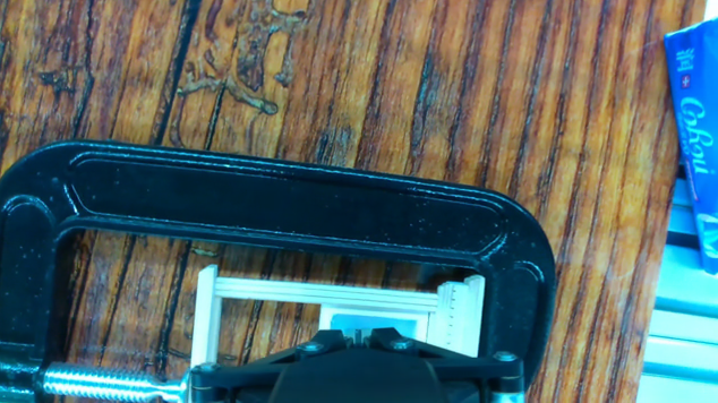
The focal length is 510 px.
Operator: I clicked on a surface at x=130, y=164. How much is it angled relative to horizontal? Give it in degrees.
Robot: 2 degrees
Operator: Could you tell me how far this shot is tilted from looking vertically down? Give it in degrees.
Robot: 6 degrees
